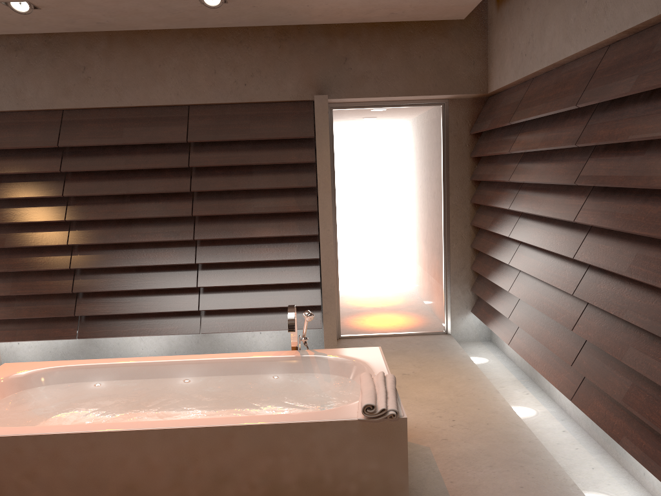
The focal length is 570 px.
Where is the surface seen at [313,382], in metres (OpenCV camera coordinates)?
(-0.08, 0.66, 2.82)

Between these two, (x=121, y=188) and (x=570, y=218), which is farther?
(x=121, y=188)

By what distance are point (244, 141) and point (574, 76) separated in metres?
2.45

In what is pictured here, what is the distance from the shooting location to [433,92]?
14.6ft

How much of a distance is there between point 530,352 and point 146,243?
2976mm

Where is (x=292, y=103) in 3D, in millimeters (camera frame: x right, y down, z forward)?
(-298, -1138, 4517)

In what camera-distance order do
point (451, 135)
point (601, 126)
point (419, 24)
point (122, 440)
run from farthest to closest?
point (451, 135) → point (419, 24) → point (601, 126) → point (122, 440)

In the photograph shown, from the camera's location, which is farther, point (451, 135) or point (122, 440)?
point (451, 135)

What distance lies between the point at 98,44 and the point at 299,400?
129 inches

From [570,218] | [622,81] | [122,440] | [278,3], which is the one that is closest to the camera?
[122,440]

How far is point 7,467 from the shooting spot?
7.12ft

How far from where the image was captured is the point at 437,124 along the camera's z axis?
188 inches

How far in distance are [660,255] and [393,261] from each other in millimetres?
2762

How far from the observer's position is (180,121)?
4449 mm

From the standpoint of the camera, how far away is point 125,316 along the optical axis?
463 centimetres

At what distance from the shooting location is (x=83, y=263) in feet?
14.8

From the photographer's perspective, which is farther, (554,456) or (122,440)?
(554,456)

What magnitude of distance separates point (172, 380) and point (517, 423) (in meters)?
1.90

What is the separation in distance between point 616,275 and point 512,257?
4.12 feet

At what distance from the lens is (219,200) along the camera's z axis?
4.51 metres

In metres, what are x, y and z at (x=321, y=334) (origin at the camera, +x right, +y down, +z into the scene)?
(-0.07, 0.73, 4.79)

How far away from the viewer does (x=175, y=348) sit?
4.78m

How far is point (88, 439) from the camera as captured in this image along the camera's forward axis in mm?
2164
